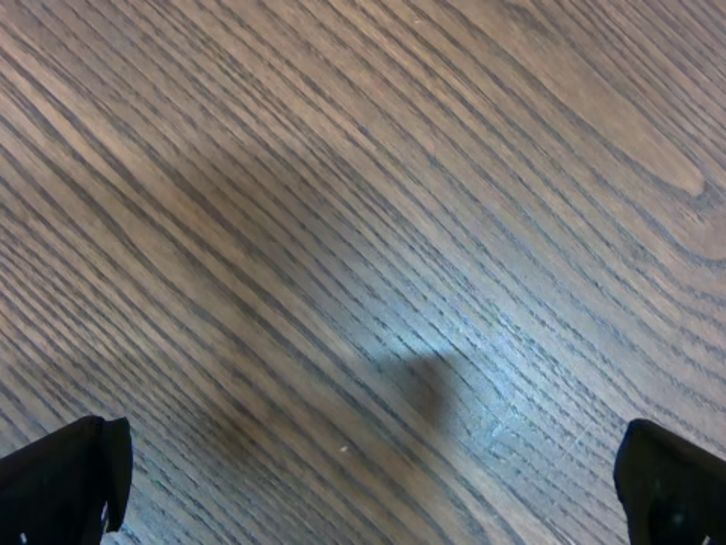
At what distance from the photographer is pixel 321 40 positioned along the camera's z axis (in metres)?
0.158

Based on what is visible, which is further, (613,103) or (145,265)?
(613,103)

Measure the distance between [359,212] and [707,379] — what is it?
0.127 metres

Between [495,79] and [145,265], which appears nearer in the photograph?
[145,265]

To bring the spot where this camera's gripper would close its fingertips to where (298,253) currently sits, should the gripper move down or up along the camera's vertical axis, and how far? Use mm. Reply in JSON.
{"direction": "up", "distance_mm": 40}

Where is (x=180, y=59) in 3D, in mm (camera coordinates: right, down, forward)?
(-57, -66, 151)

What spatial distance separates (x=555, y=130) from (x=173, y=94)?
12.4 centimetres

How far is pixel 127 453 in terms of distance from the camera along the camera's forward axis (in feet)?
0.328

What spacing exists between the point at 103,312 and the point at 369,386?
0.080 metres

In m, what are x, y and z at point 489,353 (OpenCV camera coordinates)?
(0.039, 0.025, 0.153)

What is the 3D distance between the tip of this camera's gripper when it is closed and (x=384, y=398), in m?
0.053

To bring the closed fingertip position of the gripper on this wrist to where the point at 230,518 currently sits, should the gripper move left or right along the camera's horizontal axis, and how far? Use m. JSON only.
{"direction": "left", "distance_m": 0.035}

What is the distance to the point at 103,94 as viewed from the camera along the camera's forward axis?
147 millimetres

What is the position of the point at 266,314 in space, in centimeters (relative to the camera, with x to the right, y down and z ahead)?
(-2.9, 1.2, 14.6)

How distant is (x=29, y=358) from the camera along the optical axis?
0.136 metres

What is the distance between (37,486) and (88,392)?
72mm

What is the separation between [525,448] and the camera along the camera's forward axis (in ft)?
0.495

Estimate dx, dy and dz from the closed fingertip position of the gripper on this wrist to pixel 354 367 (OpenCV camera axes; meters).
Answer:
(0.000, -0.006, 0.052)

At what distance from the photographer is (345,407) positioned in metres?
0.145

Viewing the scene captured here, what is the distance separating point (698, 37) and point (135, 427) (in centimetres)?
22.9

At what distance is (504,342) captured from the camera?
0.154 m

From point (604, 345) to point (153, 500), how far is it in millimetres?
144

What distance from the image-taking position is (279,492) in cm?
14.0

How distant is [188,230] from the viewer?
14.5 centimetres
